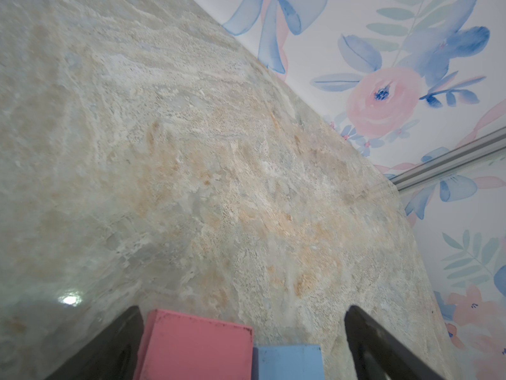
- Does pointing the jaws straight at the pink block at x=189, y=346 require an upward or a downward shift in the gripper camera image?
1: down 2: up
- 1
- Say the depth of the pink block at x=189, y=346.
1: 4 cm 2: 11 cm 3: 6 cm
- 2
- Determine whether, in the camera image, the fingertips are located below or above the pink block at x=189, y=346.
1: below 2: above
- 2
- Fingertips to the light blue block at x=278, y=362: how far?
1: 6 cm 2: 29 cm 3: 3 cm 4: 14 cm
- 1
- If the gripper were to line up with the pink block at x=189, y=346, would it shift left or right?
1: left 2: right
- 1
